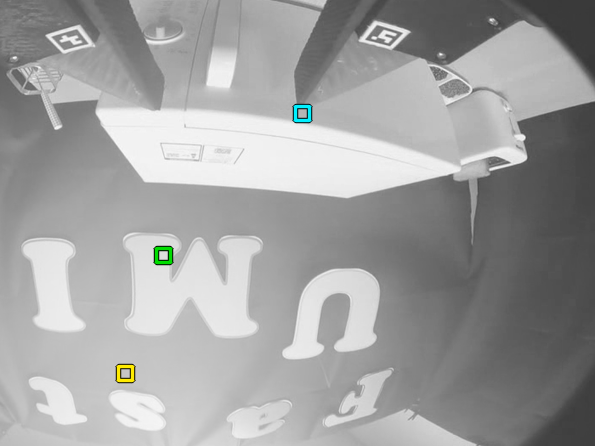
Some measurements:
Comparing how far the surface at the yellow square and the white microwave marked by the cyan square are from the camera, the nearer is the white microwave marked by the cyan square.
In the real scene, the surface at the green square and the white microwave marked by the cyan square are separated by 53.5 cm, point to point.
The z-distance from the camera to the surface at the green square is 59.4 cm.
